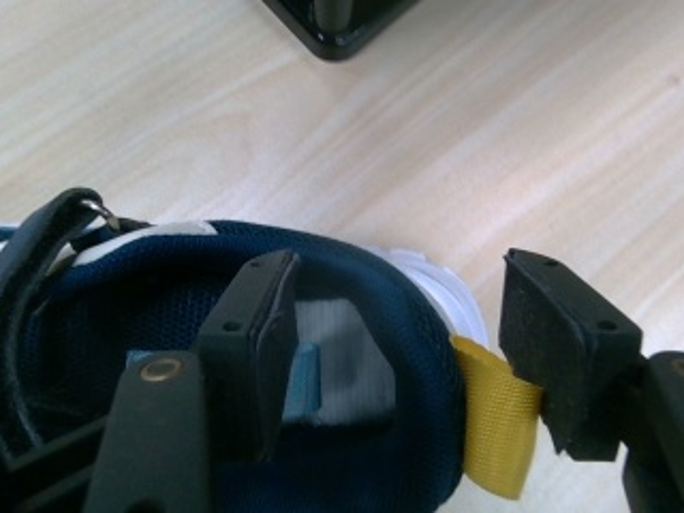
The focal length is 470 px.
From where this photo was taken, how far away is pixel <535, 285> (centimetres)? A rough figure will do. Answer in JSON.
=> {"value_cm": 9}
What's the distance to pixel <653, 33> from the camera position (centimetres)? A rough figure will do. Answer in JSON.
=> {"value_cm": 21}
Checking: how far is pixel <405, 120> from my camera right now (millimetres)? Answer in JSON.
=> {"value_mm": 203}
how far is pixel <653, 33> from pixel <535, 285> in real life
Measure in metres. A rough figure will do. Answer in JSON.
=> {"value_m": 0.20}
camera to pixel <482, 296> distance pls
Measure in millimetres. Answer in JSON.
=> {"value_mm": 196}
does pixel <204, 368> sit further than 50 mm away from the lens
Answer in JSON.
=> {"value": true}
